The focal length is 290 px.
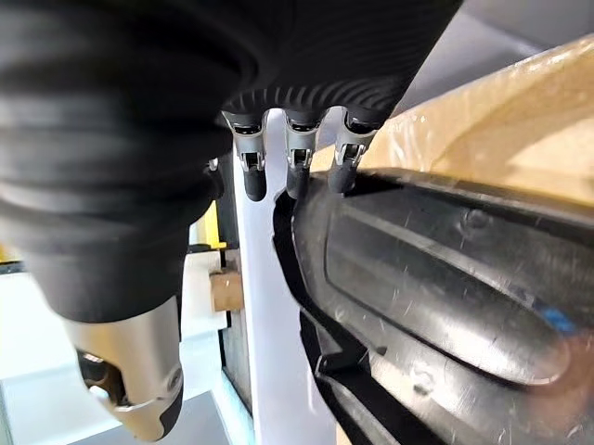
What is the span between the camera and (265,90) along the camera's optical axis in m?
0.08

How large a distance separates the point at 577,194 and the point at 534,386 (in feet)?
0.34

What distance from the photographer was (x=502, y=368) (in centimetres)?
17.1

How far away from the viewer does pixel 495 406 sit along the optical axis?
0.583 feet

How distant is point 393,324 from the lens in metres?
0.24

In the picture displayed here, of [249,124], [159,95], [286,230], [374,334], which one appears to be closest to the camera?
[159,95]

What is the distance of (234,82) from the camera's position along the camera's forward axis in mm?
56

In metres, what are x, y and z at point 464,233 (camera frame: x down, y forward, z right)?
(-0.002, 0.181, 0.112)

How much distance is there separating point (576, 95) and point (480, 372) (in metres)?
0.16

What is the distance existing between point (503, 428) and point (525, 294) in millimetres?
88

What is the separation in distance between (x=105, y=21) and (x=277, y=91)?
0.154 feet

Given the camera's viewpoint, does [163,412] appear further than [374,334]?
No

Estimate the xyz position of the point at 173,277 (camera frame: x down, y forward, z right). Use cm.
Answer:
(0.9, 6.7, -2.5)

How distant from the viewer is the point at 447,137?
0.19m

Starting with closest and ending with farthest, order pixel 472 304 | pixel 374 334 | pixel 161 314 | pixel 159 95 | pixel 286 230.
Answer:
pixel 159 95 < pixel 161 314 < pixel 472 304 < pixel 374 334 < pixel 286 230

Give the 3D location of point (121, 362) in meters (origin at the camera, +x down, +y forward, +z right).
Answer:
(0.029, 0.069, -0.038)

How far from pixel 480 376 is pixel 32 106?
0.780ft

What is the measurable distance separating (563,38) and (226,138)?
7.66 inches

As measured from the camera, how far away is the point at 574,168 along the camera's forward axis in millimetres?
136

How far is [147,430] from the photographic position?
85 millimetres

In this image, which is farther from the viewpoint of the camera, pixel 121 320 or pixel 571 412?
pixel 571 412

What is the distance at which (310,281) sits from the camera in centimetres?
34.0

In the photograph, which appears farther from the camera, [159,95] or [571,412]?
[571,412]
